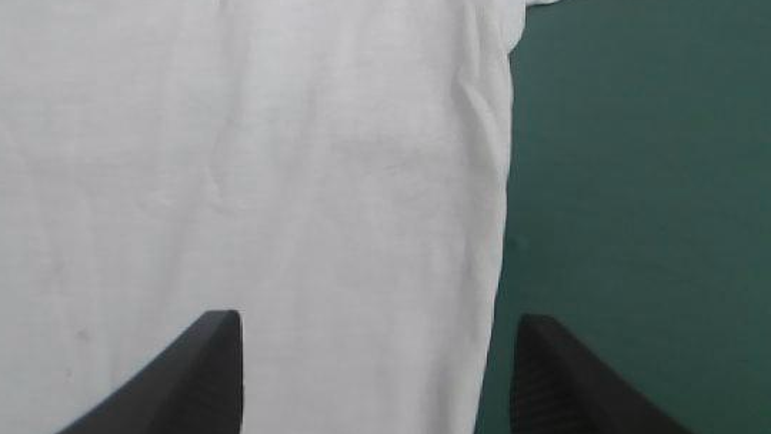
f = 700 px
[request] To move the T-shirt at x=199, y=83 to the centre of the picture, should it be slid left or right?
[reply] Right
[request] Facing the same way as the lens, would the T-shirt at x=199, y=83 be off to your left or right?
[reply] Left
